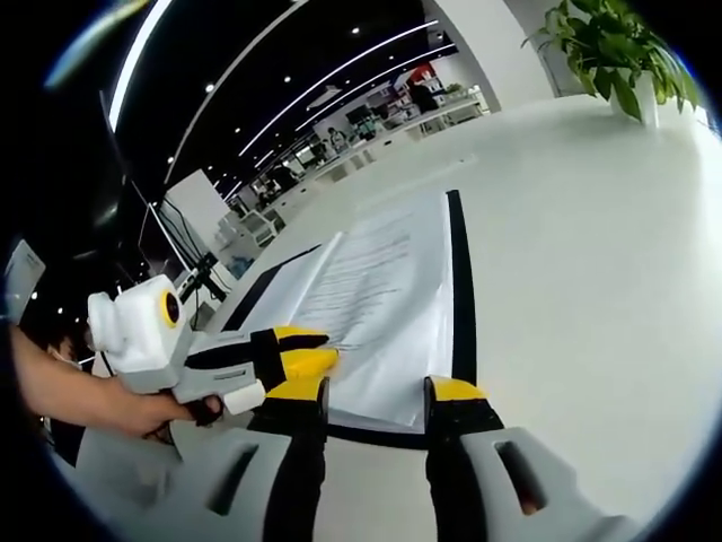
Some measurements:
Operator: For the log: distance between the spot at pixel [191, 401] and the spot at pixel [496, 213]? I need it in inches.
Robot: roughly 13.0 in
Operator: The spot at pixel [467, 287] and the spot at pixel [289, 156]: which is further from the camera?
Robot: the spot at pixel [289, 156]
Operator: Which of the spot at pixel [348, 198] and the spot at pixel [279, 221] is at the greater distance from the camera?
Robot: the spot at pixel [279, 221]
